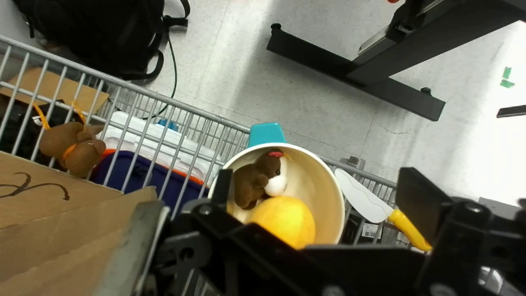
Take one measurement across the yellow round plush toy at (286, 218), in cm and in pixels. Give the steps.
Physical size ≈ 5.9 cm
Opposite edges: (259, 203), (315, 234)
Size in the image = √((315 - 259)² + (234 - 203)²) = 64 px
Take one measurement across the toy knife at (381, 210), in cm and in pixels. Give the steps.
Physical size ≈ 2.5 cm
Opposite edges: (373, 222), (387, 203)
Size in the image = √((387 - 373)² + (222 - 203)²) = 24 px
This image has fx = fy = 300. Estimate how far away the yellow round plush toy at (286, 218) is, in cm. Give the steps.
Depth = focal length × physical size / size in the image = 300 × 5.9 / 64 = 27.7 cm
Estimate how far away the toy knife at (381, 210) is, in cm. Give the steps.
Depth = focal length × physical size / size in the image = 300 × 2.5 / 24 = 31.2 cm
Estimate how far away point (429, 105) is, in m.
0.980
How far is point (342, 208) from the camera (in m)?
0.269
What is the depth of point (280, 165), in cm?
28.9
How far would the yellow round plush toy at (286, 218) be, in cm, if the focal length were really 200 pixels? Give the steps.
Depth = focal length × physical size / size in the image = 200 × 5.9 / 64 = 18.4 cm
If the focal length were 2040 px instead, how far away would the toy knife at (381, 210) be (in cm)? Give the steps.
Depth = focal length × physical size / size in the image = 2040 × 2.5 / 24 = 212.5 cm
